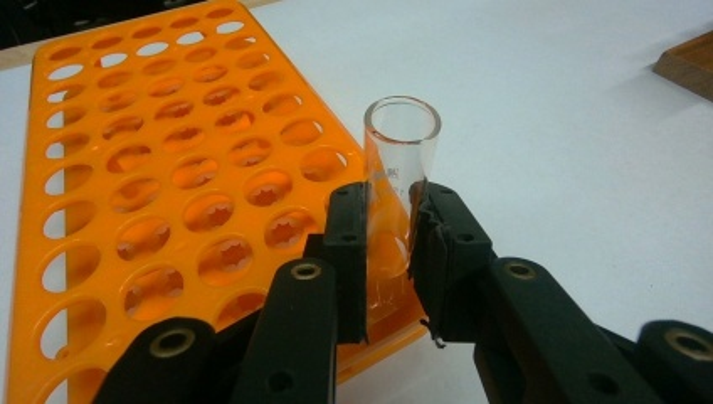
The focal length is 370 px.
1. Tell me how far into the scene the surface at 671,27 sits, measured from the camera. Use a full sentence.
The range from the camera to the surface at 671,27 is 29.1 cm.
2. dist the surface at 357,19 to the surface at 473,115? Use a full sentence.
The Euclidean distance from the surface at 357,19 to the surface at 473,115 measures 15.7 cm.
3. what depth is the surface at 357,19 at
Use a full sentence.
From where the picture was taken, the surface at 357,19 is about 32.2 cm away.
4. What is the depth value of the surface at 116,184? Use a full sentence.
In camera coordinates, the surface at 116,184 has a depth of 14.2 cm.
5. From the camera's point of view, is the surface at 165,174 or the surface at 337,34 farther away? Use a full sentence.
For the surface at 337,34 versus the surface at 165,174, the deeper object is the surface at 337,34.
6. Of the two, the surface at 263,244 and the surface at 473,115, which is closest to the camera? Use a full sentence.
Between the surface at 263,244 and the surface at 473,115, the one closer to the camera is the surface at 263,244.
